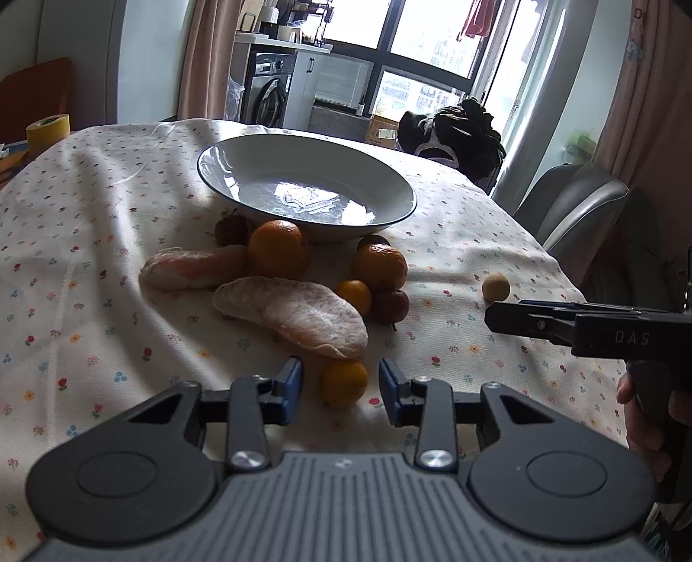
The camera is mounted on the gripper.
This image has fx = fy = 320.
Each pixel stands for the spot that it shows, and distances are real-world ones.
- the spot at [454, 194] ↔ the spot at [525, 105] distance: 126.5 centimetres.
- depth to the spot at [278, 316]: 16.9 centimetres.
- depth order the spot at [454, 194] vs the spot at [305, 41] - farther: The spot at [305, 41].
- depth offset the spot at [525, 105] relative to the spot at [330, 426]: 102.4 centimetres.
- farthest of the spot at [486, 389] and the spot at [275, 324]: The spot at [275, 324].
